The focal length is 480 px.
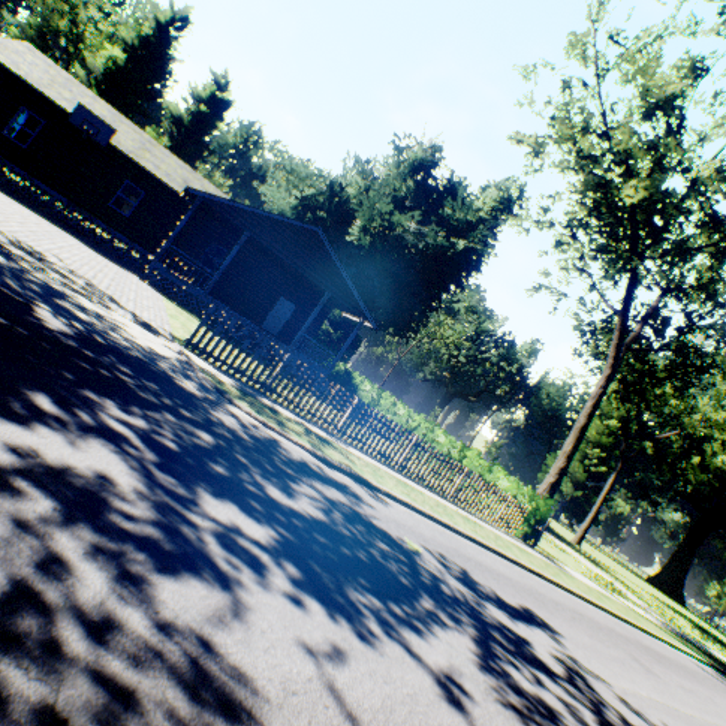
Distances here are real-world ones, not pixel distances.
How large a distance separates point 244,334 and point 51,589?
9.70 metres

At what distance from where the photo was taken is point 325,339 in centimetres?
5370

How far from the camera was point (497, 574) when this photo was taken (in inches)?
406

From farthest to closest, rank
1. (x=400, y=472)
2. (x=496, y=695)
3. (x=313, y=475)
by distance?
(x=400, y=472)
(x=313, y=475)
(x=496, y=695)

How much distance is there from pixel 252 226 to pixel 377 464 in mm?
13927

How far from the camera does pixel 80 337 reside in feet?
23.4

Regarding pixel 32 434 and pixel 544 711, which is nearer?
pixel 32 434

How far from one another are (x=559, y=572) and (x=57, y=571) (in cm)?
1662

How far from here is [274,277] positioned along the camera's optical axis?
1111 inches

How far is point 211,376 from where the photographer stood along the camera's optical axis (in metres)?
10.2

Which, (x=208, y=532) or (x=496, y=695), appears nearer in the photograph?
(x=208, y=532)

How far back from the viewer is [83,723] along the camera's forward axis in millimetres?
2125

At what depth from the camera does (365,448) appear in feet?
47.2

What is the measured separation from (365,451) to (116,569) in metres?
11.3

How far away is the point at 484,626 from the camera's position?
6.54 m

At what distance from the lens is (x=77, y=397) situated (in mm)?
5129

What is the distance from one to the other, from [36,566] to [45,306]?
6118 millimetres

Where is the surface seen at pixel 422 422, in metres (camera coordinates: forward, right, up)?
(25.62, 3.22, -3.11)

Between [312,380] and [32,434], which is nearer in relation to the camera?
[32,434]

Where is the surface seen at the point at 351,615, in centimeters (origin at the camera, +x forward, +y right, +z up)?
(448, -10, -228)

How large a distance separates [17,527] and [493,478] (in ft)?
61.5

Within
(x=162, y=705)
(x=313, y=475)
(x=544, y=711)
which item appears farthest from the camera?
(x=313, y=475)

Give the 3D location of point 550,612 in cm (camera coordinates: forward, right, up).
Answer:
(992, 380, -503)
